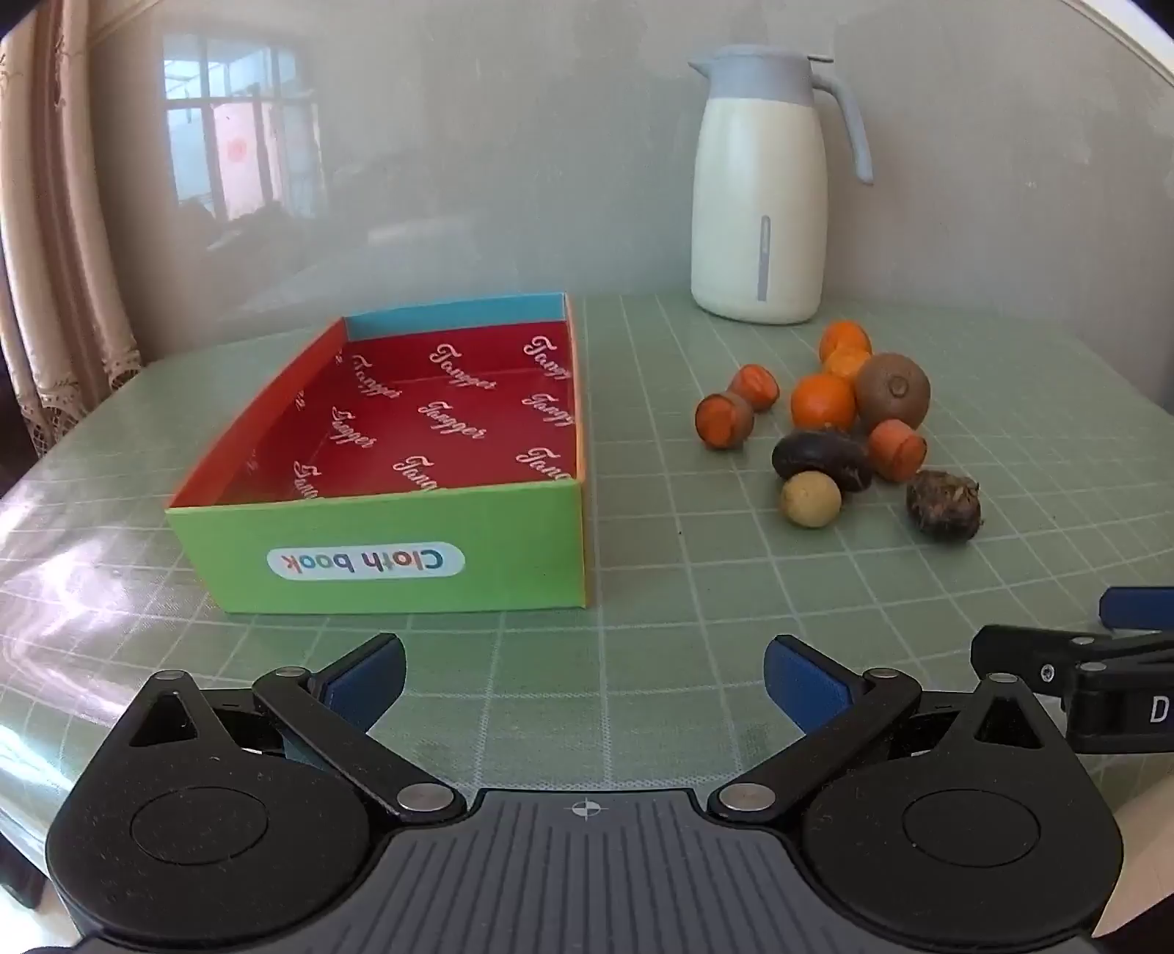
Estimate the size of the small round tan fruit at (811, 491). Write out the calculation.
Actual span ≈ 2.5 cm
Opposite edges: (811, 471), (811, 528)
Apparent span = 528 − 471 = 57 px
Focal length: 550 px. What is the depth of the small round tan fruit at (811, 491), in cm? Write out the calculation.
Depth = focal length × actual span ÷ apparent span = 550 × 2.5 ÷ 57 = 24.1 cm
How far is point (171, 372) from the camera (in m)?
0.486
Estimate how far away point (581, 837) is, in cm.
5.4
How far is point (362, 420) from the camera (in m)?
0.337
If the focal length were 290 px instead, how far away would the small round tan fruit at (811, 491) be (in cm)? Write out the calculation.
Depth = focal length × actual span ÷ apparent span = 290 × 2.5 ÷ 57 = 12.7 cm
